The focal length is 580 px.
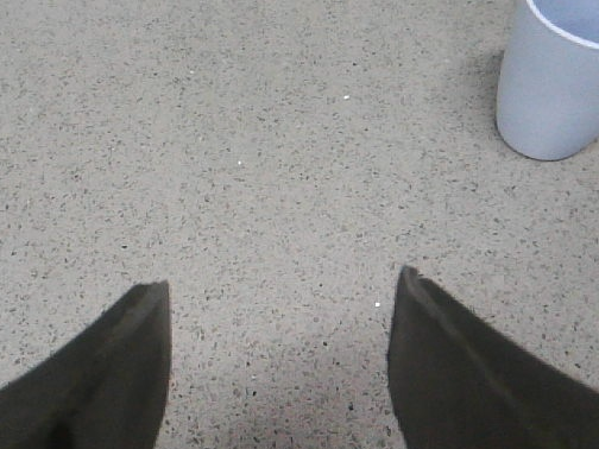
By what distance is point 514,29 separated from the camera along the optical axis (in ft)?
0.993

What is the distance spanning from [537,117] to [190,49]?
0.785 ft

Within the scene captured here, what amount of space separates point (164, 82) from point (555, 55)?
0.249 meters

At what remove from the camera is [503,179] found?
1.163 ft

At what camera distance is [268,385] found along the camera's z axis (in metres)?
0.300

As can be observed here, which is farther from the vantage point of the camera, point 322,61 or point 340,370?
point 322,61

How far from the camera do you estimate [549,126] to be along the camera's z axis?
322 mm

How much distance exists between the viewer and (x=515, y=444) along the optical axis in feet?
0.248

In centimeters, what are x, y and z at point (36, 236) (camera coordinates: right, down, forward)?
(-15.6, 0.7, 34.3)

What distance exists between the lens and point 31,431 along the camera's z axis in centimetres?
6.7

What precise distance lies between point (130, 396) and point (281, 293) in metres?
0.231

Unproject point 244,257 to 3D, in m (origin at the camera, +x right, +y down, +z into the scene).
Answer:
(-0.032, 0.019, 0.334)

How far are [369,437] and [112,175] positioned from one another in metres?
0.214

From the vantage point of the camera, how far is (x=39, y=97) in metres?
0.396

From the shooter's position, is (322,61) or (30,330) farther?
(322,61)

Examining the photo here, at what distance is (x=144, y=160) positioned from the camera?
1.209ft

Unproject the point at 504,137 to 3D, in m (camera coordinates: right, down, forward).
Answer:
(0.126, -0.054, 0.361)

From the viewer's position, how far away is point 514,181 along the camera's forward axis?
354mm

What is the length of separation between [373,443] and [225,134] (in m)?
0.203

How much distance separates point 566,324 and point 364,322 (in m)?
0.103

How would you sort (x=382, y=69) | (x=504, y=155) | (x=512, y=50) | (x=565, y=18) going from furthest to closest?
(x=382, y=69)
(x=504, y=155)
(x=565, y=18)
(x=512, y=50)

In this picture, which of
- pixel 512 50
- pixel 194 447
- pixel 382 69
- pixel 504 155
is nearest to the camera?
pixel 194 447
